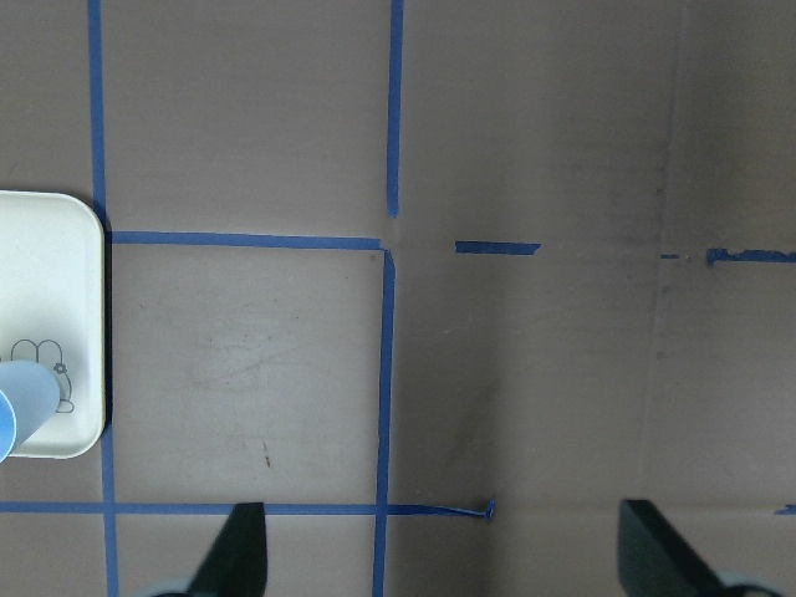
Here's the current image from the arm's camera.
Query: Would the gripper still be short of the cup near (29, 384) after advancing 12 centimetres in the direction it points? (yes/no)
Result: yes
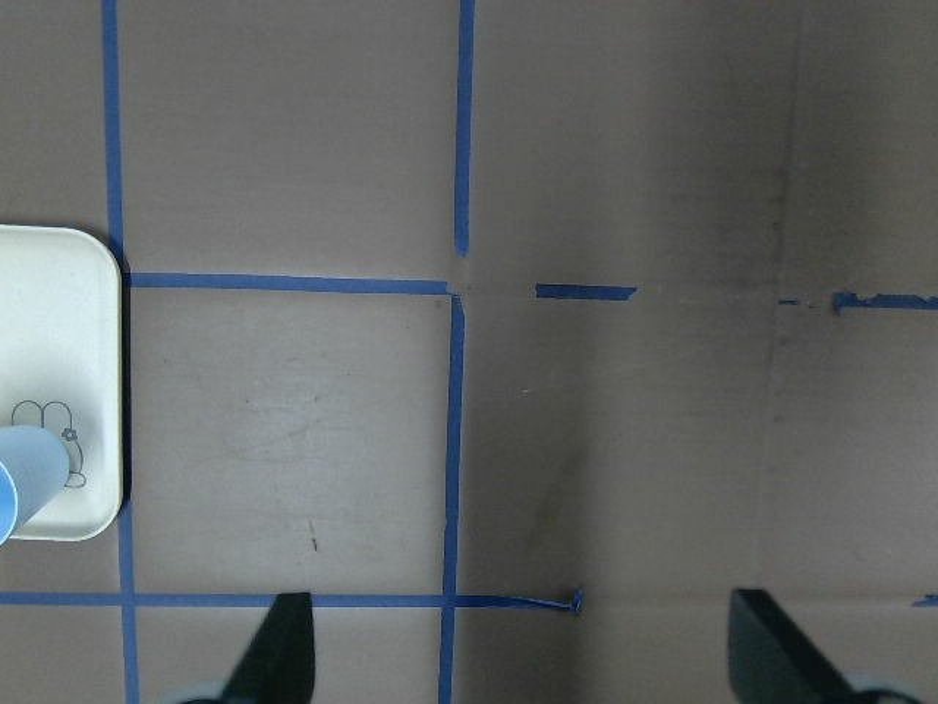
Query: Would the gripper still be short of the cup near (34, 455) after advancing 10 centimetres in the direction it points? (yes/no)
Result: yes
